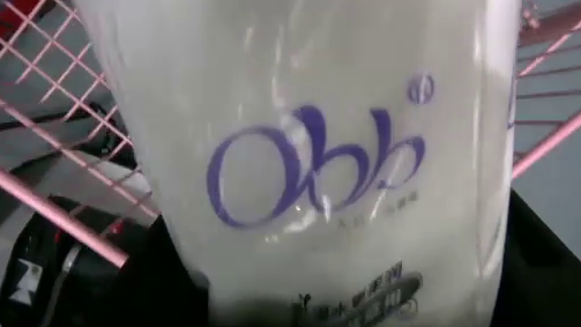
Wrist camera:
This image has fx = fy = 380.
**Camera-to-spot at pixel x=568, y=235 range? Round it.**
Approximately 41 in

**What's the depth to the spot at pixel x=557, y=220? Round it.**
Approximately 40 in

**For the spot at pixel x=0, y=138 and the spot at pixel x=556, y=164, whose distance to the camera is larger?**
The spot at pixel x=556, y=164

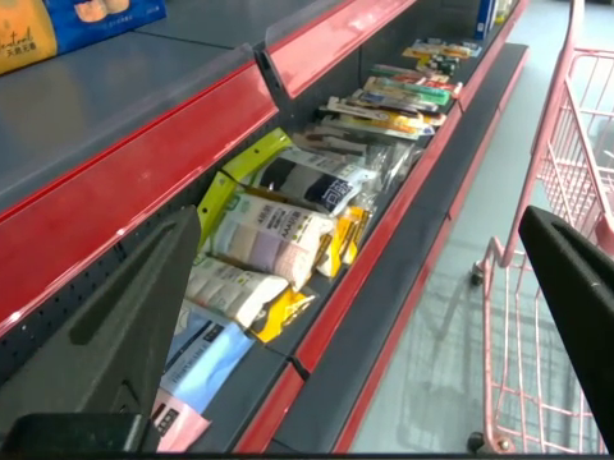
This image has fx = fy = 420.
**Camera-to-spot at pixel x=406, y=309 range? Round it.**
Approximately 42 in

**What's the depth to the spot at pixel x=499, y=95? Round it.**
Approximately 71 in

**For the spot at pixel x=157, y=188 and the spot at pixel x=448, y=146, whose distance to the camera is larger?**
The spot at pixel x=448, y=146

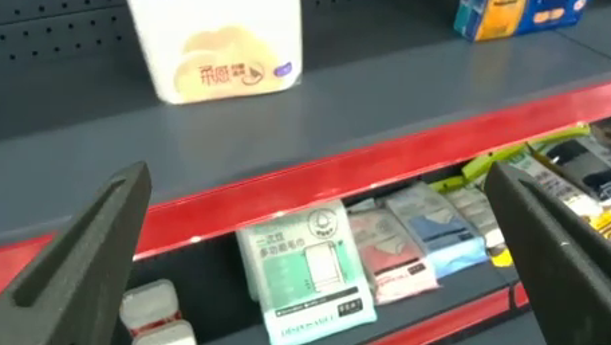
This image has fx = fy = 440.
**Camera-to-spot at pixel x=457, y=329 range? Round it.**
Approximately 30 in

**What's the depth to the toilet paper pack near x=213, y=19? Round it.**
Approximately 16 in

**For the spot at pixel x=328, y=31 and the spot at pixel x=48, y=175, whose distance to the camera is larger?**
The spot at pixel x=328, y=31

